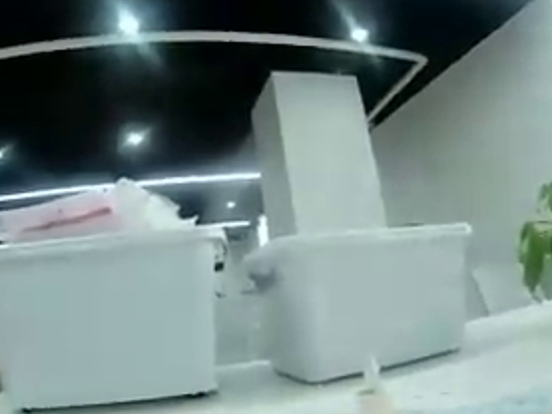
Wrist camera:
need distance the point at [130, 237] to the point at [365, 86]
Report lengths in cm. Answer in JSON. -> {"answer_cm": 375}
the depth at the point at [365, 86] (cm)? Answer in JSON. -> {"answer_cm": 397}
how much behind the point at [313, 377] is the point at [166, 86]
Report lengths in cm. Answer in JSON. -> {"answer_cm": 295}
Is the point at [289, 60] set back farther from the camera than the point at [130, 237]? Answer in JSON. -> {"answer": true}
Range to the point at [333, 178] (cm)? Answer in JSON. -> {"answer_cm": 311}
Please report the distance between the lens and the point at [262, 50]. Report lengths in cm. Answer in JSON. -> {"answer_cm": 335}
